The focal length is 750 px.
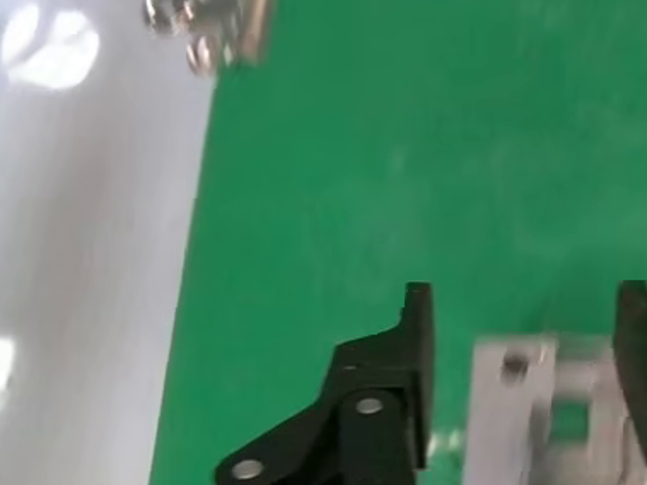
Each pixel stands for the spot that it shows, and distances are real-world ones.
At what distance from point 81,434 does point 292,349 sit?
21.7 centimetres

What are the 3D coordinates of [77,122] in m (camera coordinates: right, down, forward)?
(-0.166, -0.083, 0.568)

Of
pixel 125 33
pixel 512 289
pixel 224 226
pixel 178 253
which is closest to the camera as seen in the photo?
pixel 512 289

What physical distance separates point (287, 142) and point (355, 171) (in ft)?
0.12

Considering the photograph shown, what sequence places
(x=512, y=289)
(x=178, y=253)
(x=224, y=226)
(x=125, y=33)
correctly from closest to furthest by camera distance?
(x=512, y=289) < (x=224, y=226) < (x=178, y=253) < (x=125, y=33)

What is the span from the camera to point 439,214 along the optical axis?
270 mm

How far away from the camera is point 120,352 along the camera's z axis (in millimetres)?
454

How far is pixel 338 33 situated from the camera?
334 mm

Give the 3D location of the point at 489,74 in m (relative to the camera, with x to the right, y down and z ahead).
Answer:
(0.065, -0.066, 0.288)

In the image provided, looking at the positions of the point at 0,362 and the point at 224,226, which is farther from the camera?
the point at 0,362

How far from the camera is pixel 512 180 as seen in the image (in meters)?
0.26

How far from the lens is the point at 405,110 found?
299mm

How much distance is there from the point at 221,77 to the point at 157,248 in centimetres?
15.5

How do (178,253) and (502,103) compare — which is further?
(178,253)

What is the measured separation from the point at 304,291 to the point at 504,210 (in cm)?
8.0

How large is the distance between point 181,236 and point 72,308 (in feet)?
0.26

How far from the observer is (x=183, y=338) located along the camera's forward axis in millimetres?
298

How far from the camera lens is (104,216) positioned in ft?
1.68

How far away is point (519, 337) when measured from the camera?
231 millimetres

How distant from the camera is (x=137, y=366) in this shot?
0.44 meters

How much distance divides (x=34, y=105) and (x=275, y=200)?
1.162ft

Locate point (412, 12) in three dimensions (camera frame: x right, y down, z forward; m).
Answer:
(0.039, -0.097, 0.320)

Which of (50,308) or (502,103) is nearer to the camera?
(502,103)
